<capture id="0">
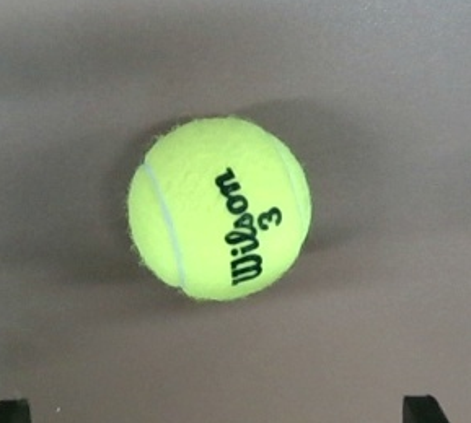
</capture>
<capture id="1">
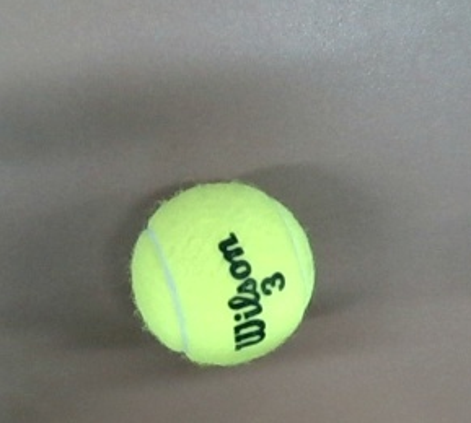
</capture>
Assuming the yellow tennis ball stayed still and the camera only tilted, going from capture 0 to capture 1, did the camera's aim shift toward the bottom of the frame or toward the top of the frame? toward the top of the frame
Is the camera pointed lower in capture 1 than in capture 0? no
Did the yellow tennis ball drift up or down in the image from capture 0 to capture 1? down
